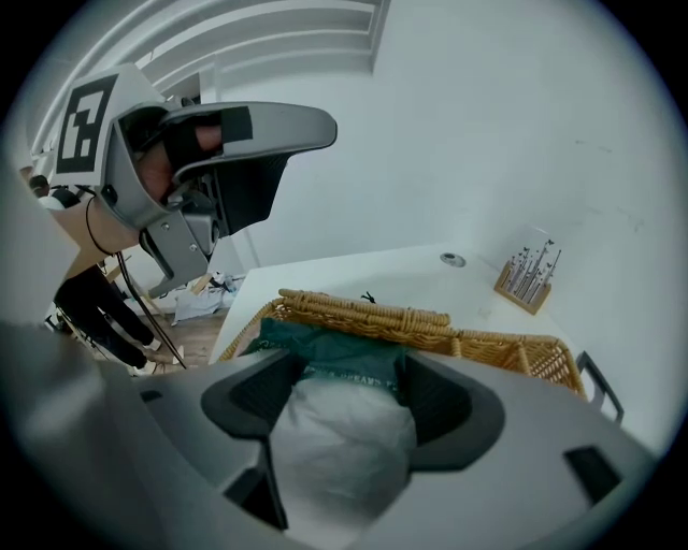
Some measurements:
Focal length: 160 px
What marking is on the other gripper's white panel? A black-and-white square fiducial marker
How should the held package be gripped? Hold it gently but firmly from both sides so the soft packaging isn't crushed or torn.
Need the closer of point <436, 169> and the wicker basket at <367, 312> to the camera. The wicker basket at <367, 312>, I think.
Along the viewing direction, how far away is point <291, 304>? About 16.2 cm from the camera.
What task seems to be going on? A gripper is moving a soft green and white package into or out of a wicker basket.
